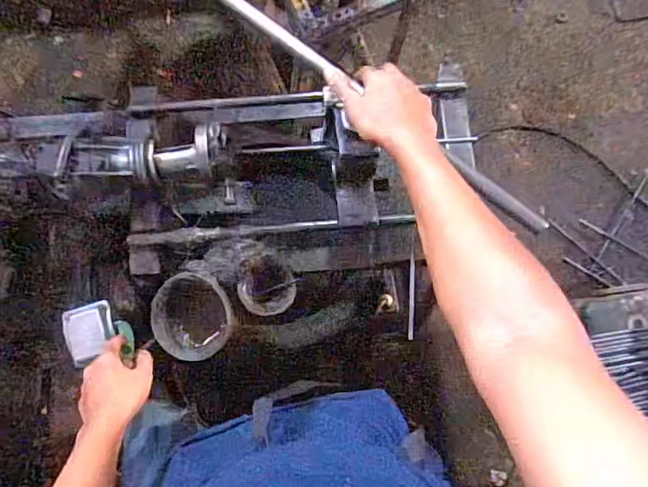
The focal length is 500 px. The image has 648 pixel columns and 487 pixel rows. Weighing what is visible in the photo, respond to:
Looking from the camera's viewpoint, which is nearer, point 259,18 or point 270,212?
point 259,18

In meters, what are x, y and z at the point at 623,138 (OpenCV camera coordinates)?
(0.901, -0.316, 1.496)

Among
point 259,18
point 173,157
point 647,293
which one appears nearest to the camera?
point 259,18

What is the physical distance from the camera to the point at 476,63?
158.7cm

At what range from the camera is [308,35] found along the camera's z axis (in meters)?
0.97

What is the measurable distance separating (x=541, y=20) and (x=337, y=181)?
1310mm

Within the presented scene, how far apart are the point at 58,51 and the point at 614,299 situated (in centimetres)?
168.9

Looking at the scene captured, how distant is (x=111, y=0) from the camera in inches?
60.01

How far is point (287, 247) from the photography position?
2.467 ft

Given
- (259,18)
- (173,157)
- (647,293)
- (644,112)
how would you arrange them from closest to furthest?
(259,18)
(173,157)
(647,293)
(644,112)

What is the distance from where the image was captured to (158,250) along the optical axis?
72.5 centimetres

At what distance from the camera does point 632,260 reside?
1.44 metres

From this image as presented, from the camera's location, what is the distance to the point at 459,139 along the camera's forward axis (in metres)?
0.76

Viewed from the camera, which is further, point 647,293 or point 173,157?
point 647,293

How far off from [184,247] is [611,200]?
4.213ft

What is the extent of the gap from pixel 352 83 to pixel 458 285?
26.4 cm

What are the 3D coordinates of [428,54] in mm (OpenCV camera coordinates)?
(328, -592, 1559)

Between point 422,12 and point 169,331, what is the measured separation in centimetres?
128.7

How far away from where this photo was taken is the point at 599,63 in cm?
158.6

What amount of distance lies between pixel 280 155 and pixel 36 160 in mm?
323

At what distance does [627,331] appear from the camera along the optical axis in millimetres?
1040

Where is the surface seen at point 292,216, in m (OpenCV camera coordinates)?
(-0.046, -0.040, 0.728)

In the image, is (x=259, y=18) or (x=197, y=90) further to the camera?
(x=197, y=90)
